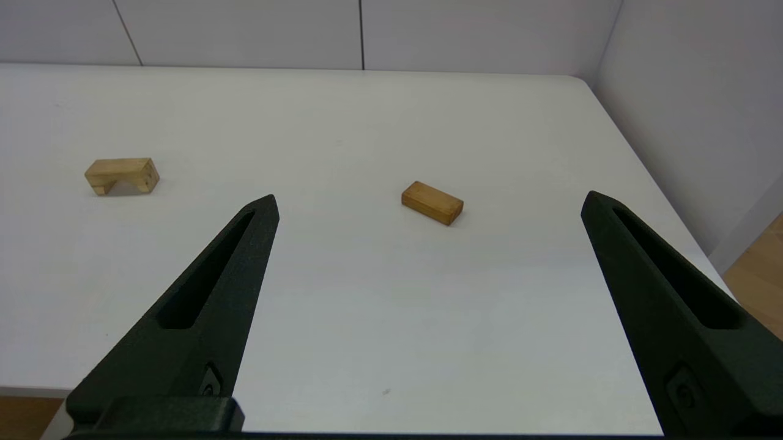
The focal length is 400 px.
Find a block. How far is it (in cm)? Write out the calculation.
Pixel: (428, 200)
Edges: (404, 190), (459, 214)
Apparent span = sqrt((459 - 404)**2 + (214 - 190)**2) = 60 px
Physical span ~ 6.2 cm
Depth = focal length * physical span / apparent span = 400 * 6.2 / 60 = 41.3 cm
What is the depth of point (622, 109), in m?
0.579
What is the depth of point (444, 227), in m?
0.398
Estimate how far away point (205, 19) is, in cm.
62.8
